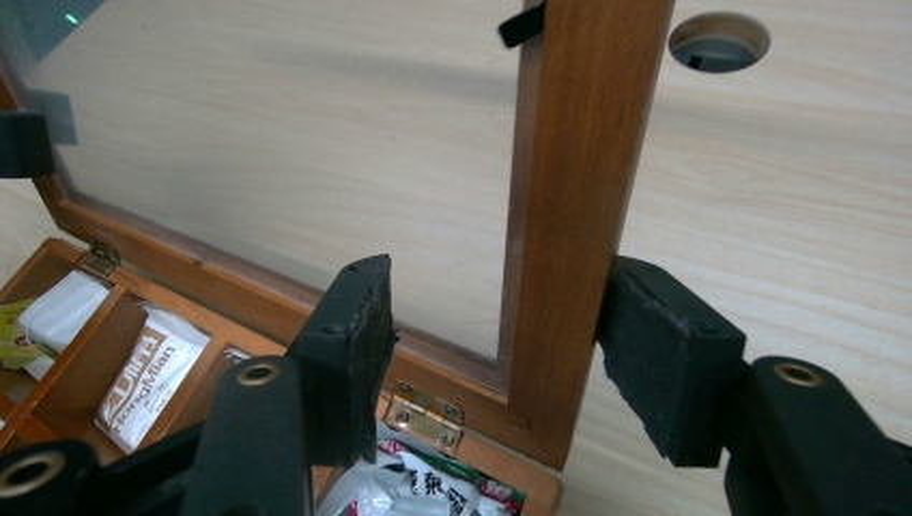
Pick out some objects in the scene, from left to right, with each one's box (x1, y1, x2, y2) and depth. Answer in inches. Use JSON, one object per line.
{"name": "white packet", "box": [19, 271, 108, 355], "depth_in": 8.1}
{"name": "white packet", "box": [95, 305, 209, 454], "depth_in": 7.8}

